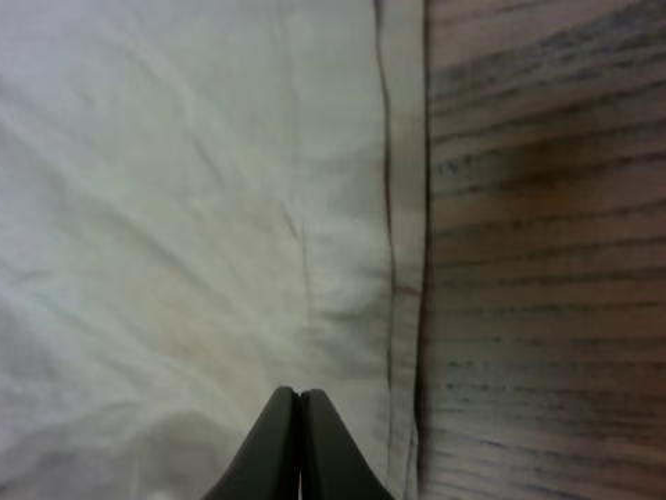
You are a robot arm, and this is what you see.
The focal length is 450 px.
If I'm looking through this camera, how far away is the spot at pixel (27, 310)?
8.3 inches
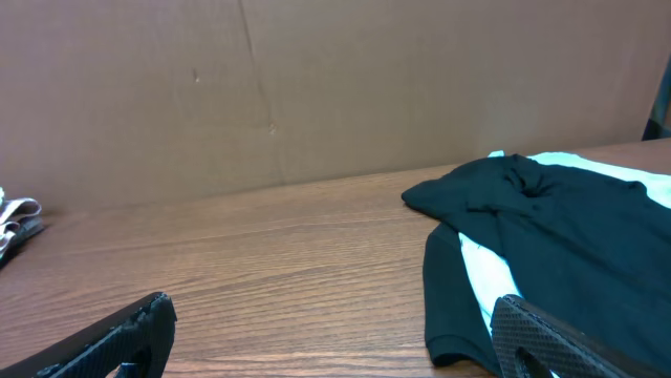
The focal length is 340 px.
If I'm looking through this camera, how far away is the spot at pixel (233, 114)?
23.2 inches
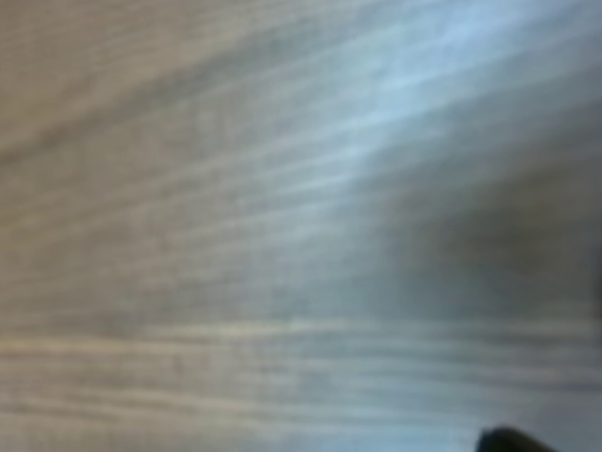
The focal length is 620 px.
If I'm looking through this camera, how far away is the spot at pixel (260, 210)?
10.3 inches
